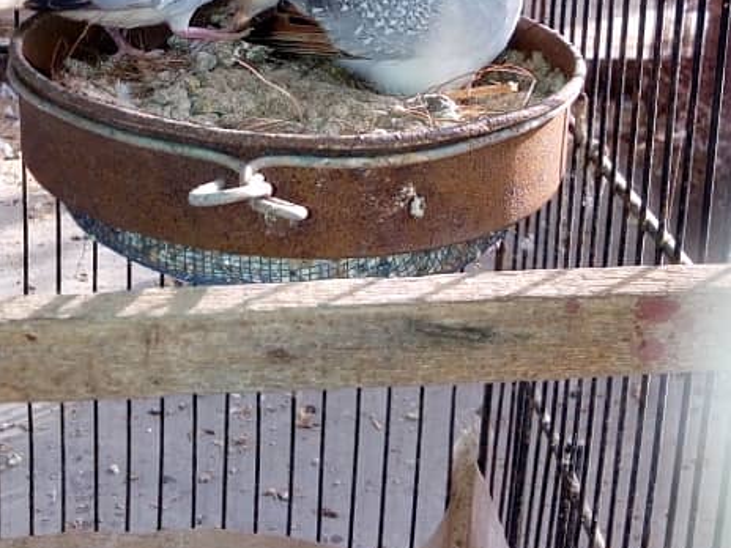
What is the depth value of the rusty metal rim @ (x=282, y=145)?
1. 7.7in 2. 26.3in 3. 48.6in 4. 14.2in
2
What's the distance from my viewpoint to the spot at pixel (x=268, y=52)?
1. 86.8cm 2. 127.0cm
1
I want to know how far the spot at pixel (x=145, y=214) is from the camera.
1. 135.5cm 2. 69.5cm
2
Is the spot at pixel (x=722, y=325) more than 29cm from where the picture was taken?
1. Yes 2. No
1
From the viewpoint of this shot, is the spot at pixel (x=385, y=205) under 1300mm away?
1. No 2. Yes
2
